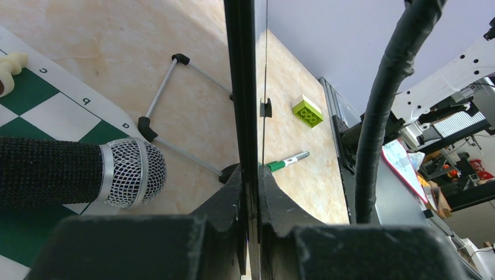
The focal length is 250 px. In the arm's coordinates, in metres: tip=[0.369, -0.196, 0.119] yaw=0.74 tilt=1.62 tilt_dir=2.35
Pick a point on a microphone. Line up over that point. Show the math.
Microphone: pixel (55, 172)
Spot straight below the gripper: (170, 231)
Offset right in the image ~ -0.089 m
Offset up in the image ~ -0.007 m, ignoring height (the point only appears above the landing spot because of the viewpoint)
Image right, in the arm's axes = (cos(yaw), sin(yaw)) = (cos(0.74), sin(0.74)) = (0.738, 0.674)
Image up, in the arm's axes = (-sin(yaw), cos(yaw)) = (-0.674, 0.738)
Move = offset right * image right + offset up * image up = -0.089 * (0.738, 0.674) + (-0.007) * (-0.674, 0.738) = (-0.061, -0.065) m
New position = tip + move = (0.369, -0.196) + (-0.061, -0.065) = (0.308, -0.261) m
Distance to move = sqrt((-0.061)**2 + (-0.065)**2) = 0.089 m
Lined up before moving (within 0.02 m)? 0.089 >= 0.02, so no
